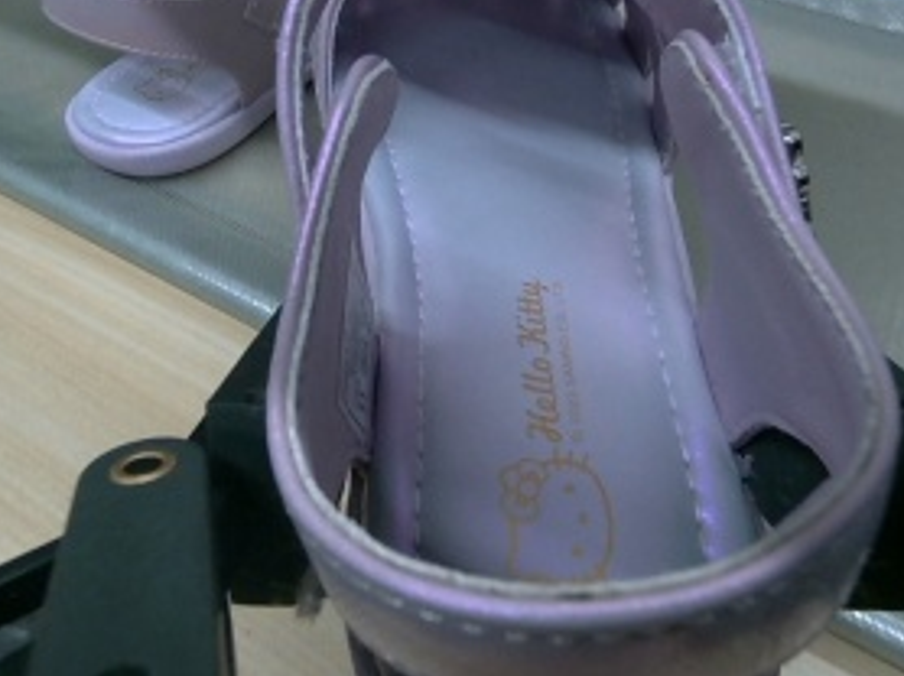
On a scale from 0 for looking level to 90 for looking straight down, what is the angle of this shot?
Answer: 56°.
